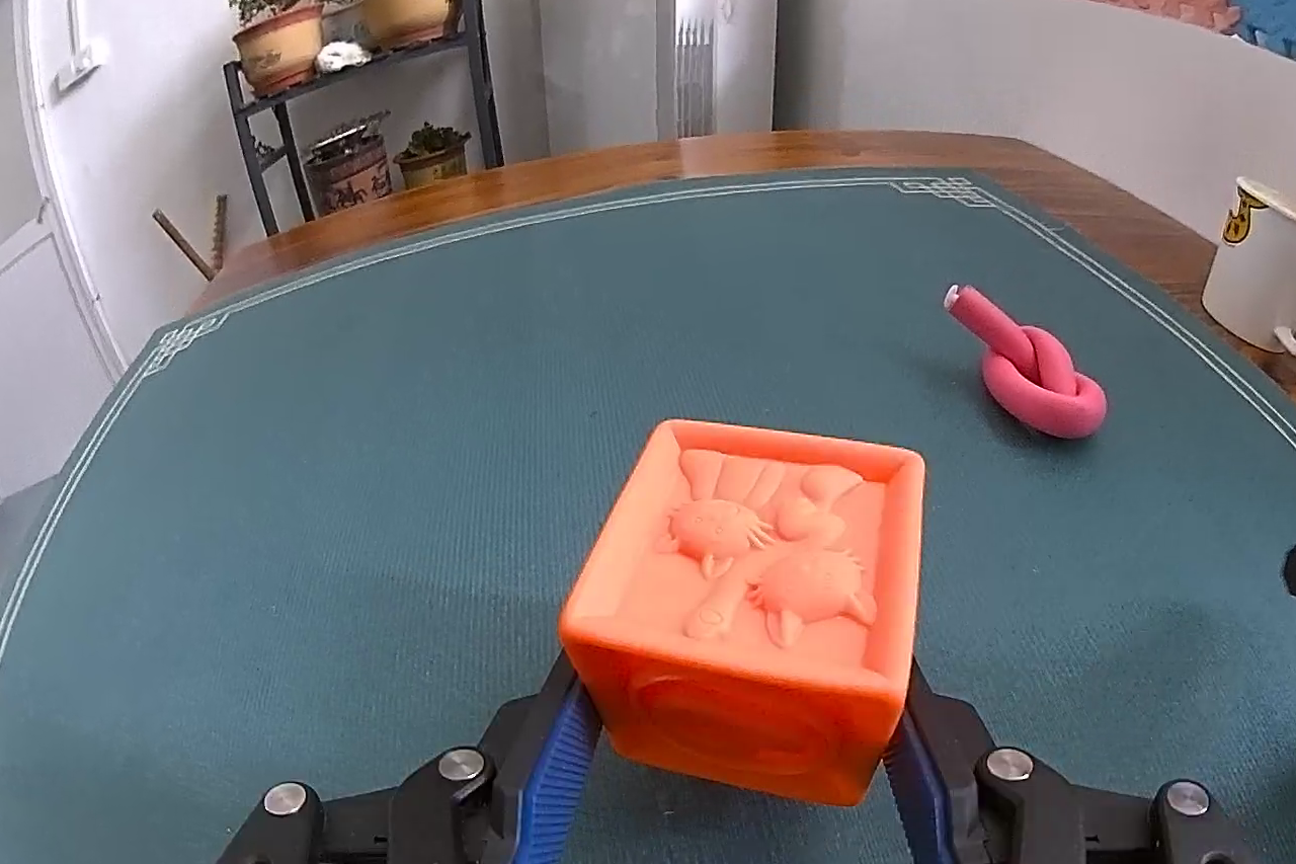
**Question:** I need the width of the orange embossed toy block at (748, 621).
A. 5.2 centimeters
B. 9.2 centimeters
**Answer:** A

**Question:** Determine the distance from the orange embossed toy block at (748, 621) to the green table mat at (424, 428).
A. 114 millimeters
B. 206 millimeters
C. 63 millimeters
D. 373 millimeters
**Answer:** B

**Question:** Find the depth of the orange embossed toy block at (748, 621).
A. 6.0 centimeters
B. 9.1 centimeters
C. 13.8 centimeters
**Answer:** B

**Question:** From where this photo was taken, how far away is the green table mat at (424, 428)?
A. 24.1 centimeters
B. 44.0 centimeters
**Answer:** A

